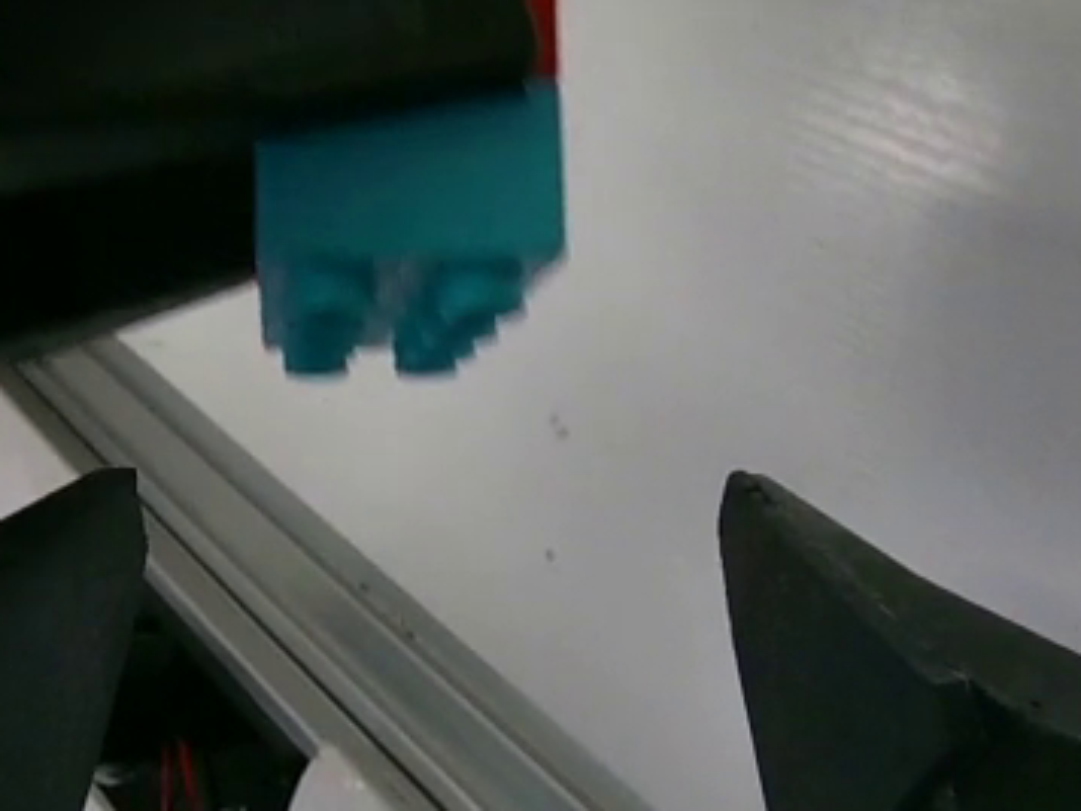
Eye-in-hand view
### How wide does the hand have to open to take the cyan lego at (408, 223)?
about 1.2 in

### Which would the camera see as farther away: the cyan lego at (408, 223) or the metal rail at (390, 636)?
the metal rail

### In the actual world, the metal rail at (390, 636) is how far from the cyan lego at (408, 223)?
about 13.2 in

